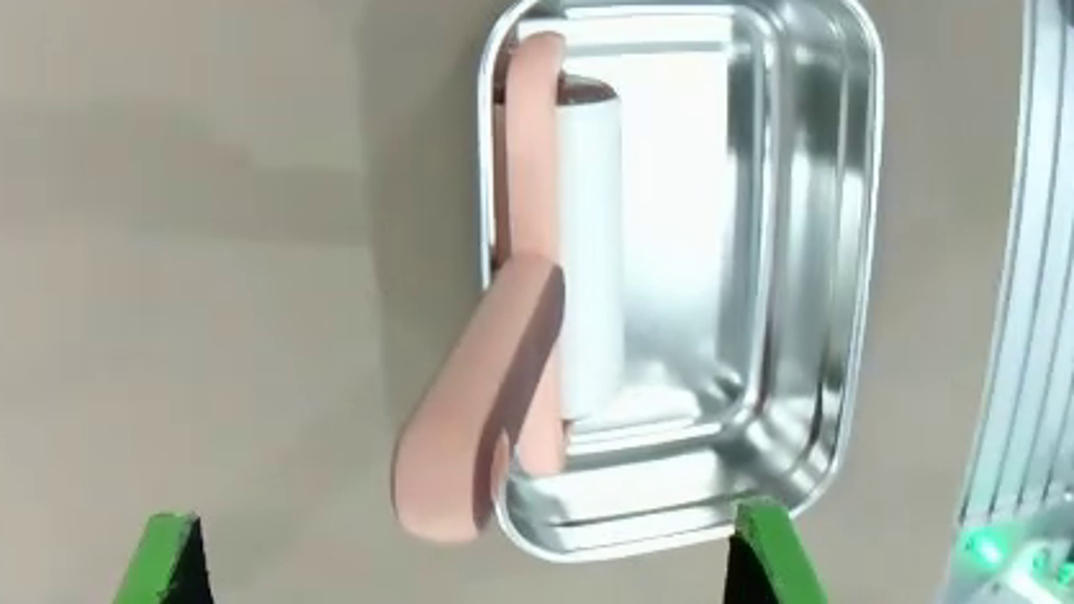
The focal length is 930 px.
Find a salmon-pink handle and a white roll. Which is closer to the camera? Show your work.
Salmon-pink handle: at (466, 425), depth: about 16.7 cm
White roll: at (592, 119), depth: about 26.3 cm
Depths: 16.7 < 26.3
Closer: salmon-pink handle
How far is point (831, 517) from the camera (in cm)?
38.8
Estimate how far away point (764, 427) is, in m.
0.34
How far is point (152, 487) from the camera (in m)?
0.32
